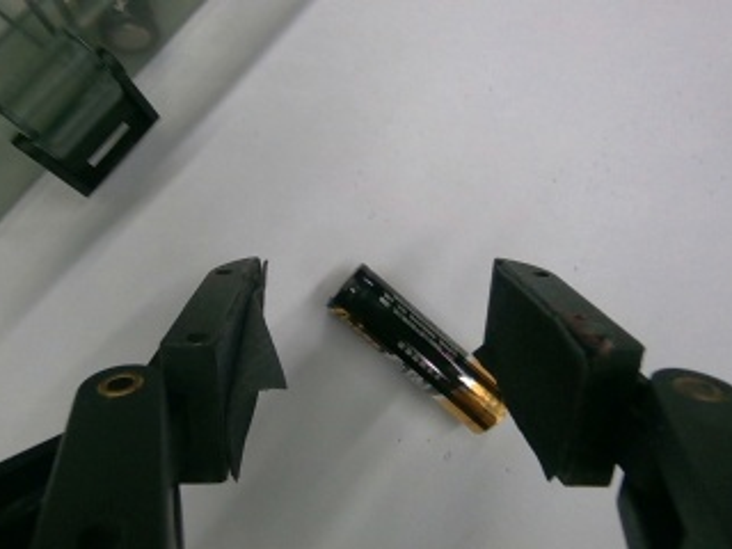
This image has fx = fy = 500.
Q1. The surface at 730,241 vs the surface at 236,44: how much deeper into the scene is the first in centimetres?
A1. 2 centimeters.

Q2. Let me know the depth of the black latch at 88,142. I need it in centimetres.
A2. 10 centimeters.

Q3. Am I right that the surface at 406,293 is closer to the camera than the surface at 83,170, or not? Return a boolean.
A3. False

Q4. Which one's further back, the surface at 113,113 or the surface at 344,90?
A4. The surface at 344,90.

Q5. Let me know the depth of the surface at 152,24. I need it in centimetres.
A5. 11 centimeters.

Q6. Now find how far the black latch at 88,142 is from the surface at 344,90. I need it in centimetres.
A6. 7 centimeters.

